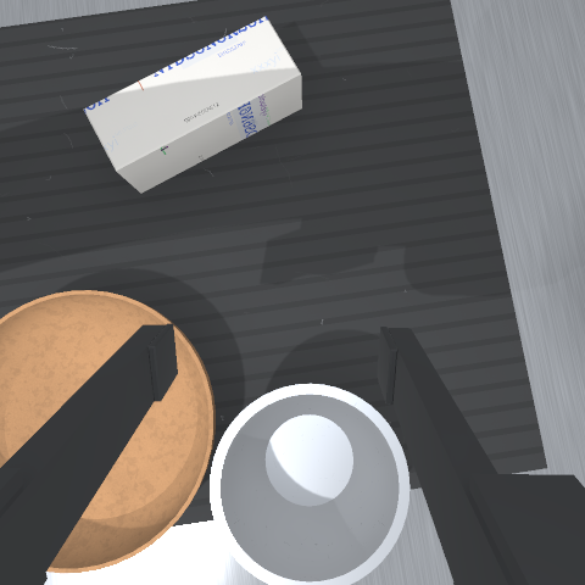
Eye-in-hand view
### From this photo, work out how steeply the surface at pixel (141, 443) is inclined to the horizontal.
0°

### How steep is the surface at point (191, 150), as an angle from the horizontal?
90°

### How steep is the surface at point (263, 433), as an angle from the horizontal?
59°

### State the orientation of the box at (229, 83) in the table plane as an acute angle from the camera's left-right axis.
29°

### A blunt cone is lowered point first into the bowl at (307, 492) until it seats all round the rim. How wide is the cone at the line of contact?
3 in

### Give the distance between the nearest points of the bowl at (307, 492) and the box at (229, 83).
5 in

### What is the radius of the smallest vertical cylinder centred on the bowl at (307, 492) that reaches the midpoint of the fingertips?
2 in

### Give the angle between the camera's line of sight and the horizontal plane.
83°

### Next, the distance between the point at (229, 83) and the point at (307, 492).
8 in

